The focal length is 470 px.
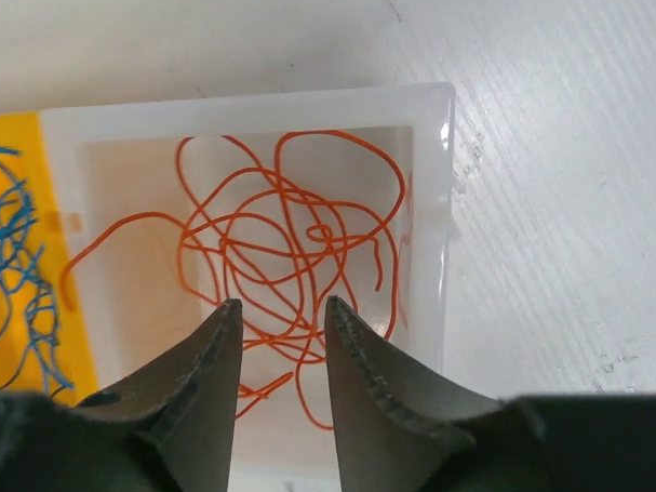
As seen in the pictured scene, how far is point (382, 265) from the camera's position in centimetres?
22.1

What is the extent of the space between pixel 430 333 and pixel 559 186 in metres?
0.100

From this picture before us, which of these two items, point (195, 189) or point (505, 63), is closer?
point (505, 63)

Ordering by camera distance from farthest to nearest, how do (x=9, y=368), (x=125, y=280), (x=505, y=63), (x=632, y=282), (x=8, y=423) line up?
(x=9, y=368)
(x=632, y=282)
(x=505, y=63)
(x=125, y=280)
(x=8, y=423)

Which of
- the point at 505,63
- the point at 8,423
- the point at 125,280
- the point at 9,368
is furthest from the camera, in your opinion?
the point at 9,368

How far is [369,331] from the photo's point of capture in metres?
0.111

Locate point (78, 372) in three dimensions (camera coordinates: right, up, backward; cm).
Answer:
(-9.4, -4.8, -16.7)

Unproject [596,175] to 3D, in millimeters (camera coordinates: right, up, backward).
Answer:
(110, 29, -202)

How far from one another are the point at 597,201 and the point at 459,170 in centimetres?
5.8

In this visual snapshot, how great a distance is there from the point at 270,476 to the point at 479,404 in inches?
9.41

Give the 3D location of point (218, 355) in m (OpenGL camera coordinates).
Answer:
(-0.023, -0.023, -0.095)

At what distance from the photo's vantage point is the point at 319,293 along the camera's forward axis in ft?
0.744

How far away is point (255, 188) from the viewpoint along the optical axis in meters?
0.215

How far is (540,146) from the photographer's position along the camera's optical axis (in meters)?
0.201

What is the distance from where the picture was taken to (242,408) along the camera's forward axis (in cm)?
25.6

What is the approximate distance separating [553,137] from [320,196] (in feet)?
0.326

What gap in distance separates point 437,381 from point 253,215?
0.497 ft

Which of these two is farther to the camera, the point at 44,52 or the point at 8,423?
the point at 44,52

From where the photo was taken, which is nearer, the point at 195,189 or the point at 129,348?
the point at 129,348

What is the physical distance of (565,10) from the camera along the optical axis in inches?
7.31

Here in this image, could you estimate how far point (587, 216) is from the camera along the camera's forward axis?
0.207m

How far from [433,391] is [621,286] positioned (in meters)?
0.178

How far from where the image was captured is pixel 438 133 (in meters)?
0.129
